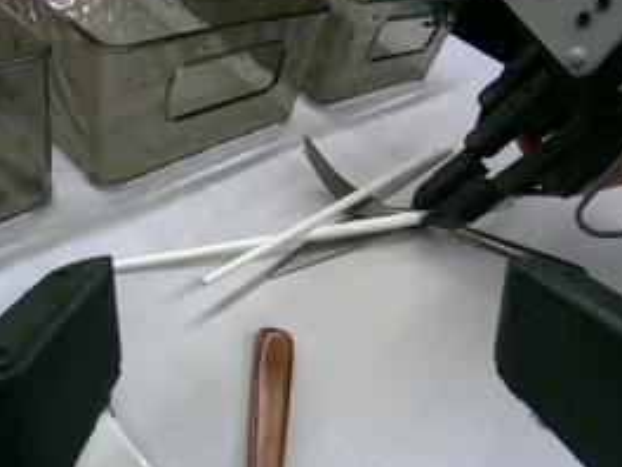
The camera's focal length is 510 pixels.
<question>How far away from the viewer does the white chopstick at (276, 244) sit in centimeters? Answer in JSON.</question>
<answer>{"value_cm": 25.5}</answer>
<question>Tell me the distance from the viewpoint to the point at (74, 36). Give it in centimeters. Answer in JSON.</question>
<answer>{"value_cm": 20.2}</answer>
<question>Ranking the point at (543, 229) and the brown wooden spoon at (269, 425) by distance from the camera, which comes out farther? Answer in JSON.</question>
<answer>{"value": "point at (543, 229)"}</answer>
